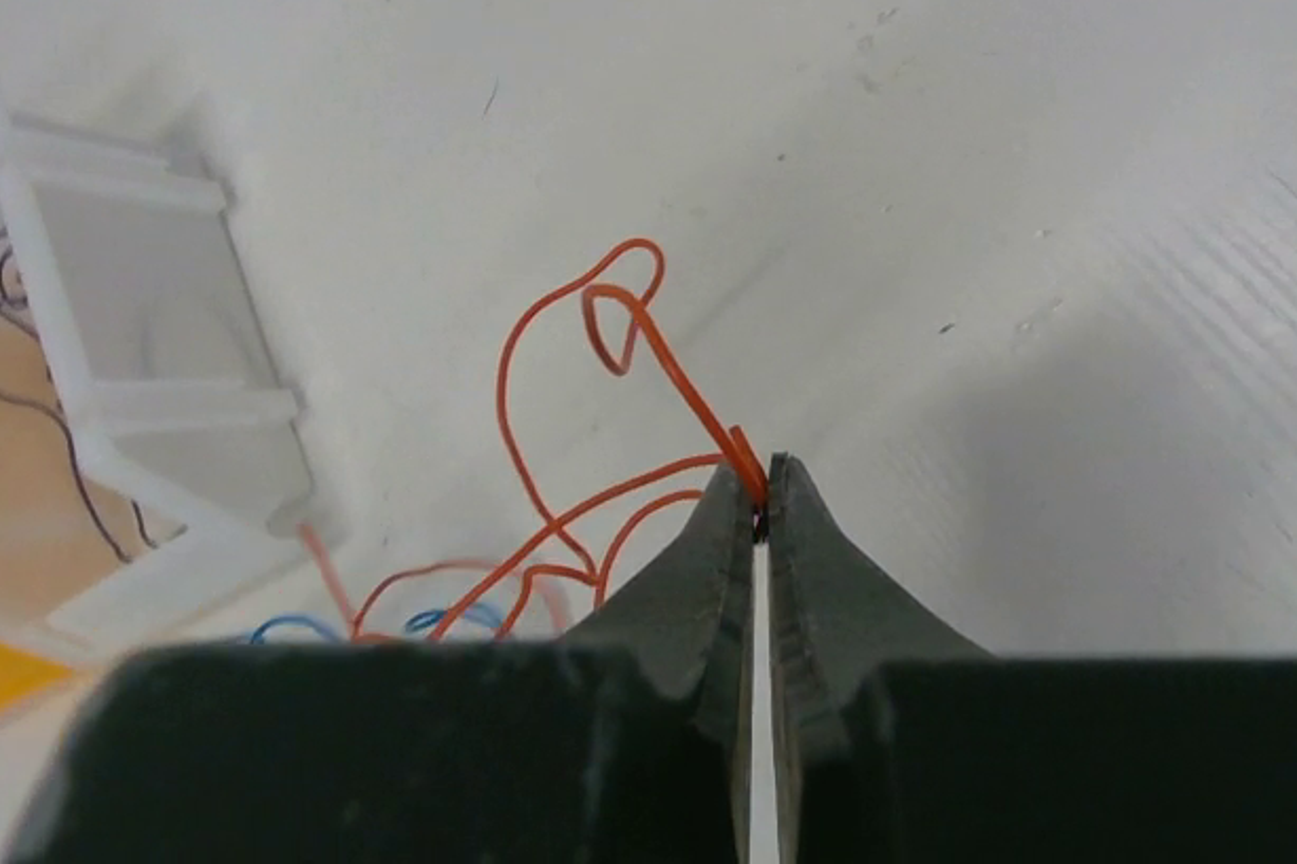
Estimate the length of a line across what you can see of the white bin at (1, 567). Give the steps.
True size: about 19.5 cm
Edge pixels: (91, 136), (91, 662)
Size in the image = 662 - 136 = 526 px
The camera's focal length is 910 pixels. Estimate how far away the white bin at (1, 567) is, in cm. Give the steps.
Distance from the camera = focal length * true size / size in the image = 910 * 19.5 / 526 = 33.7 cm
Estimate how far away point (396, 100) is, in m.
0.334
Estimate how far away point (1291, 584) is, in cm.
22.1
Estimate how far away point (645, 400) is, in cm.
29.1
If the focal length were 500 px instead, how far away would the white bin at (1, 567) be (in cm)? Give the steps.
Distance from the camera = focal length * true size / size in the image = 500 * 19.5 / 526 = 18.5 cm
